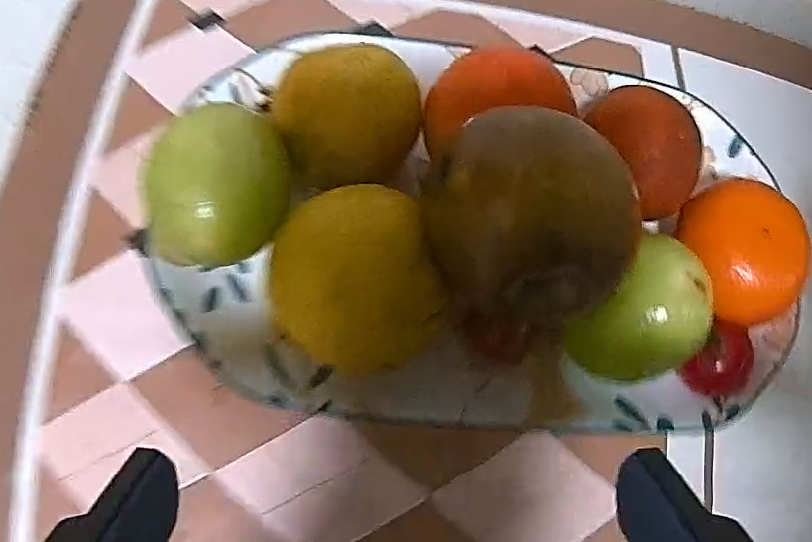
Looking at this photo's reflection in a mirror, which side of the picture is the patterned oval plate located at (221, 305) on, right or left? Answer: Right.
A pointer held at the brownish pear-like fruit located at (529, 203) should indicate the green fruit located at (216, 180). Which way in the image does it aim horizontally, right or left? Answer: Left.
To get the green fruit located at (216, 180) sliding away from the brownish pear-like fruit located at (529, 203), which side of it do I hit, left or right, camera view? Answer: Right.
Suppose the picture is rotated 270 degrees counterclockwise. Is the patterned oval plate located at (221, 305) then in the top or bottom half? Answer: Top.
